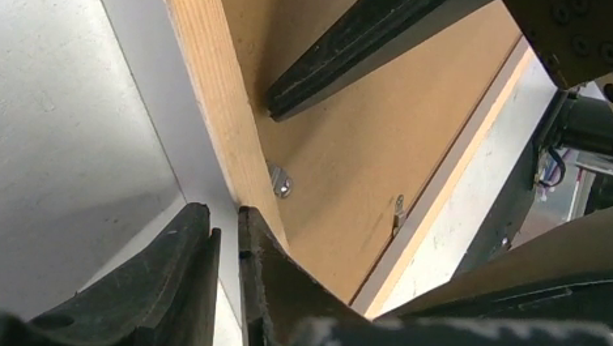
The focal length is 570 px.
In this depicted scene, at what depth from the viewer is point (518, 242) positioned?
27.79 inches

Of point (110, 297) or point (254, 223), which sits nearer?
point (110, 297)

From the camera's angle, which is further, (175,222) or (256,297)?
(175,222)

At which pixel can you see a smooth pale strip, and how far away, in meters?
(126, 28), 0.118 meters

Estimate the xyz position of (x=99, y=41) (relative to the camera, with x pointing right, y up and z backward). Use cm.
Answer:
(-4.6, 2.9, -12.0)

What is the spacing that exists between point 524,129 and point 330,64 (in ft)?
1.499

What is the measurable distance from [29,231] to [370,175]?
0.503ft

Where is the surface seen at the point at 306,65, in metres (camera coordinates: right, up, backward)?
(0.000, 0.027, -0.144)

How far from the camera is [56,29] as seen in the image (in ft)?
0.360

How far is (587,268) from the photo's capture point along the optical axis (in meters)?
0.125

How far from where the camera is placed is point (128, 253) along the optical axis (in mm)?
147

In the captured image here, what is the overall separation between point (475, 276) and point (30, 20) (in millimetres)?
126

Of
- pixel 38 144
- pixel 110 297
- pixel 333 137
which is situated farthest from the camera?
pixel 333 137

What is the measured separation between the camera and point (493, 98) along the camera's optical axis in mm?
353

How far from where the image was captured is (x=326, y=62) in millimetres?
141

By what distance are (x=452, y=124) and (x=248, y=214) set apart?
0.214 meters

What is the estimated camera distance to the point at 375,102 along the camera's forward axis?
23.0 cm

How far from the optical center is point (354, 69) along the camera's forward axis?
0.146 m
